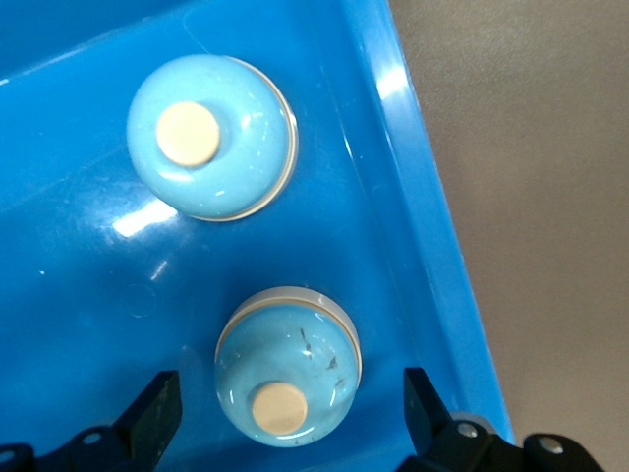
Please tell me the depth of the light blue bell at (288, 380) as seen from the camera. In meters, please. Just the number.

0.136

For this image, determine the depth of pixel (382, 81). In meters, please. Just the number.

0.128

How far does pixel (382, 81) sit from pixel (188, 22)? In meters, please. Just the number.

0.086

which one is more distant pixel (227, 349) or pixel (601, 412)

pixel (601, 412)

